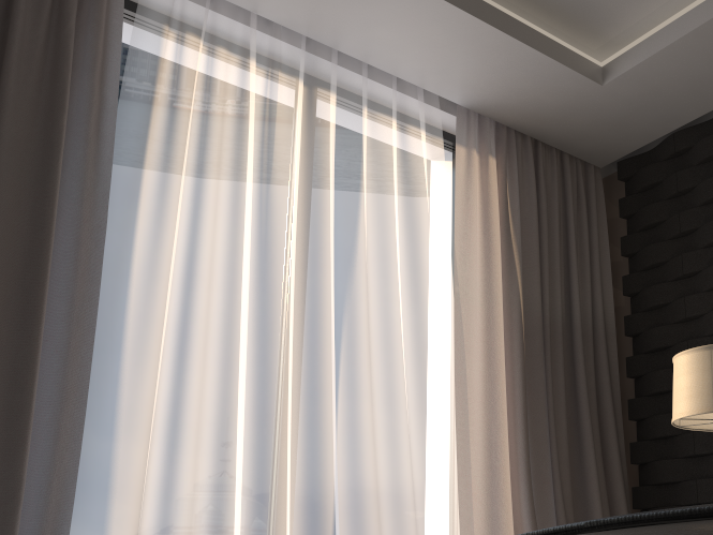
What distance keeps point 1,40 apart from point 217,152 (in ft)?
2.34

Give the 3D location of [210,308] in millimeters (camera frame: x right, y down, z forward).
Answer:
(-470, 136, 3236)

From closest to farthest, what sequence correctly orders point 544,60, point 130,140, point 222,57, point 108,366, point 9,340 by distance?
point 9,340, point 108,366, point 130,140, point 222,57, point 544,60

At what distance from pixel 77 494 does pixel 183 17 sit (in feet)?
5.34

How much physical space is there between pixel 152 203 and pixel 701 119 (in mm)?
2488

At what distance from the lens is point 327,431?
3339 mm

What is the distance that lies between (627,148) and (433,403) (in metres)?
1.67

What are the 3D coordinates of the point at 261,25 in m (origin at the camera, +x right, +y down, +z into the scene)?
(-0.34, -0.90, 3.67)

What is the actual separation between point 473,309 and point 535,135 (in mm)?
990

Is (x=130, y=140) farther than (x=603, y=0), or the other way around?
(x=603, y=0)

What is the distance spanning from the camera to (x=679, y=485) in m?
3.85

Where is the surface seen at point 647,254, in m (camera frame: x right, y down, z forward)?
(1.34, -0.06, 4.25)

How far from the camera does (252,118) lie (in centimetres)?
346

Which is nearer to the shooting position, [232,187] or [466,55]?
[232,187]

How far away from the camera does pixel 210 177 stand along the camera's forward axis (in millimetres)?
3331

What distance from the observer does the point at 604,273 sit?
176 inches

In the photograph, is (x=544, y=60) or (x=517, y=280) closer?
(x=544, y=60)

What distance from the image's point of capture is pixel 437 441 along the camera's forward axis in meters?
3.67

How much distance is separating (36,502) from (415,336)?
1.57 m

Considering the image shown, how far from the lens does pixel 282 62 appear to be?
3.65m

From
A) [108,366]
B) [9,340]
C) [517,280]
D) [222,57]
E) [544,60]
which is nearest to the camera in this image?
[9,340]

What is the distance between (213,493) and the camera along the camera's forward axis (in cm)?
308

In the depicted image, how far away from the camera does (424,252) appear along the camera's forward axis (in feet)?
12.6
